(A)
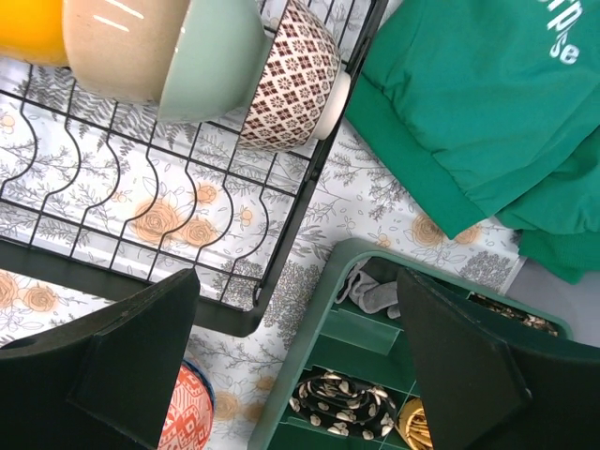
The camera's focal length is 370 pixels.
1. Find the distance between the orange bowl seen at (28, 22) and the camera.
around 0.220 m
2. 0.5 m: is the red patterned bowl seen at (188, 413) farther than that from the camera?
no
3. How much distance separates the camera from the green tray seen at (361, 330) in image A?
around 0.405 m
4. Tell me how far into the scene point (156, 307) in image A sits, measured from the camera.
around 0.106 m
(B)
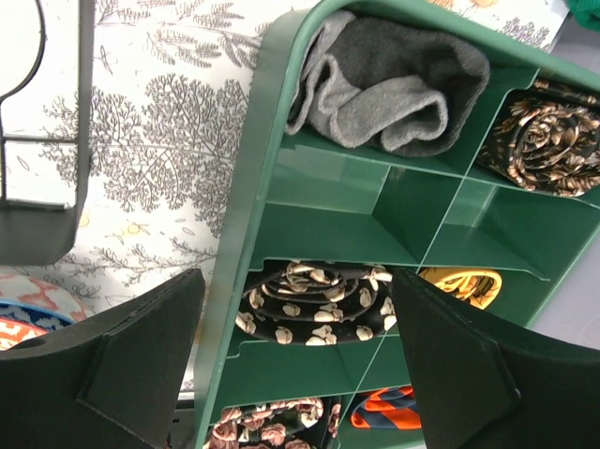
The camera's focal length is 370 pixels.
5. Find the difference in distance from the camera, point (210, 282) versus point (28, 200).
around 0.063 m
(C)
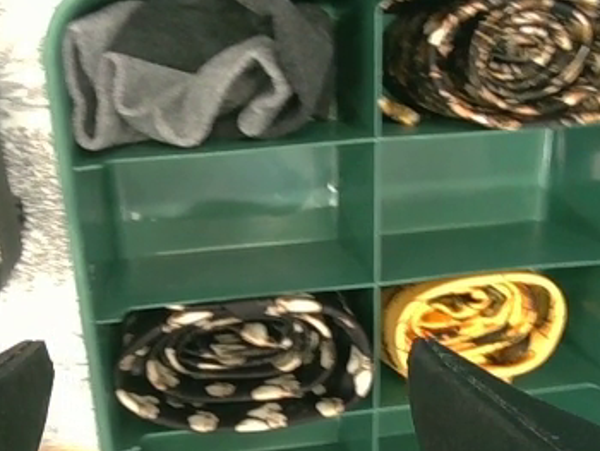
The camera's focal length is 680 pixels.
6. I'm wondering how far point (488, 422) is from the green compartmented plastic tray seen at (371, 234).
around 0.178 m
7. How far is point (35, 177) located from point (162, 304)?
around 0.097 m
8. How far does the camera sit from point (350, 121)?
around 0.285 m
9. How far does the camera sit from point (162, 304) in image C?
around 0.264 m
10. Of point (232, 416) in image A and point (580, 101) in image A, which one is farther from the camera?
point (232, 416) in image A
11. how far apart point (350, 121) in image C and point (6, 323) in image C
around 0.194 m
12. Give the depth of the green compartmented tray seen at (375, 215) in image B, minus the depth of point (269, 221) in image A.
-0.098 m
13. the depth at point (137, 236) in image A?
around 0.361 m
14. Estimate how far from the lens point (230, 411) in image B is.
around 0.238 m
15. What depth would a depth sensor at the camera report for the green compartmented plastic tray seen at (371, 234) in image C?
around 0.279 m
